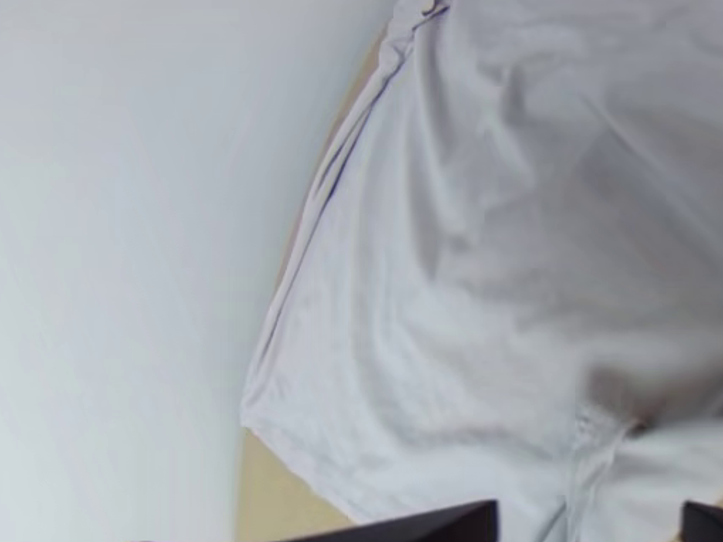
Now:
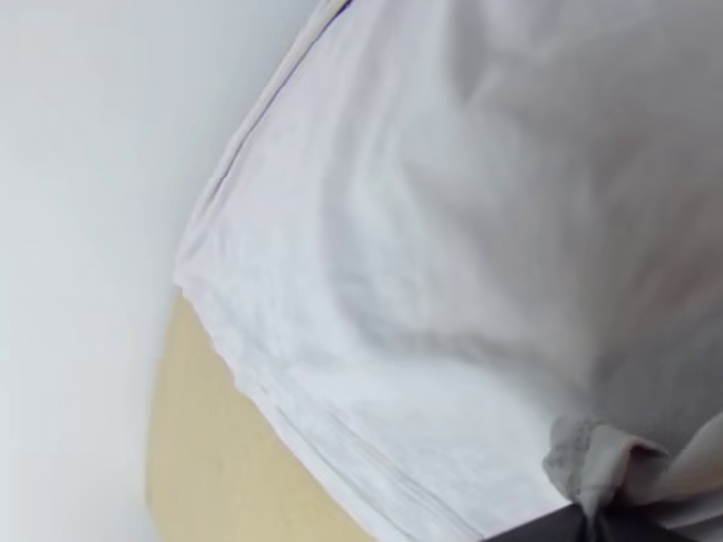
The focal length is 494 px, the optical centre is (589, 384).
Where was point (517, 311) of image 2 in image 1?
[488, 408]
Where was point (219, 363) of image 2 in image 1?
[296, 480]
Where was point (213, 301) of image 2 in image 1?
[282, 434]
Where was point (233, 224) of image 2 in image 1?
[287, 375]
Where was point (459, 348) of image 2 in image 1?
[460, 437]
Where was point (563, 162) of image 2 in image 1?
[497, 311]
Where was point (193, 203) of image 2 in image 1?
[246, 360]
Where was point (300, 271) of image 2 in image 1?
[349, 404]
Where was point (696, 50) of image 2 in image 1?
[560, 215]
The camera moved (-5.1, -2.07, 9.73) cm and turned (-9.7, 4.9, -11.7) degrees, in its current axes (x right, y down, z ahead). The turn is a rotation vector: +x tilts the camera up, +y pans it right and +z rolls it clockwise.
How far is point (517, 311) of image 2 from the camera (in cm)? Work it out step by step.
Same point in image 1: (488, 408)
Lens distortion: small
Corrected for the turn = (488, 408) rotated by (9.7, -4.9, 11.7) degrees = (448, 298)
Shift in x = 448 - 517 = -69 px
Pixels from centre = 448 - 589 = -141 px
Depth = (focal length * move right - pixels from centre * move ahead) / shift = (494 * (-5.1) - (-141) * 9.73) / (-69) = (-2519.4 - (-1371.93)) / (-69) = -1147.47 / (-69) = 16.6 cm
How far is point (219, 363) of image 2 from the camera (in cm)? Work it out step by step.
Same point in image 1: (296, 480)
Lens distortion: too large to triangulate
Depth by eye ≈ 26.2 cm
